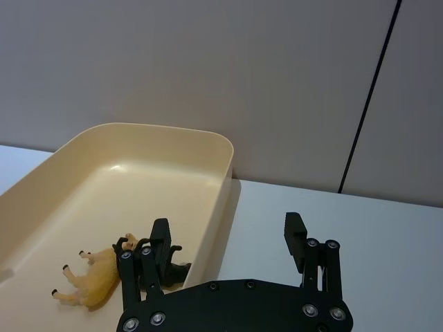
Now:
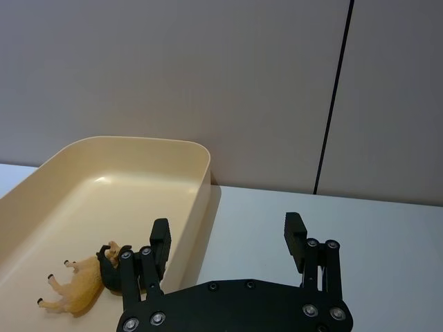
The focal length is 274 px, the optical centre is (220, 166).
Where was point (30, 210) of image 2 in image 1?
[45, 197]
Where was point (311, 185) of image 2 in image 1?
[337, 183]
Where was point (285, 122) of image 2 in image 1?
[315, 116]
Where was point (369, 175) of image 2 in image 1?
[401, 175]
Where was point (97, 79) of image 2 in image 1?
[117, 63]
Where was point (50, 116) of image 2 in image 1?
[67, 101]
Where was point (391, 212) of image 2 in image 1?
[423, 216]
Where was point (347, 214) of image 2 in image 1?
[375, 215]
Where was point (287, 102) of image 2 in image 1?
[320, 94]
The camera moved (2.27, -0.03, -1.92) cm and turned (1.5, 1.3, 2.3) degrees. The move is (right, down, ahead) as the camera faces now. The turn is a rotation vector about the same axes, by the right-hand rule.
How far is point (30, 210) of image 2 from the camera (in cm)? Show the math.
Same point in image 1: (45, 197)
Lens distortion: small
Without the rotation = (45, 197) rotated by (-1.5, -1.3, -2.3) degrees = (37, 212)
Parallax in x = 37 - 30 = 7 px, too small to triangulate
Estimated depth ≈ 38.4 cm
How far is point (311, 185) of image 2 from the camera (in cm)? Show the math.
Same point in image 1: (337, 183)
Lens distortion: small
Without the rotation = (337, 183) rotated by (-1.5, -1.3, -2.3) degrees = (331, 185)
Parallax in x = 331 - 311 = 20 px
Pixels from centre = 331 - 220 = 111 px
Depth = (focal length · move right - pixels from centre · move ahead) / parallax = (274 · 2.27 - 111 · (-1.92)) / 20 = (621.98 - (-213.12)) / 20 = 835.1 / 20 = 41.8 cm
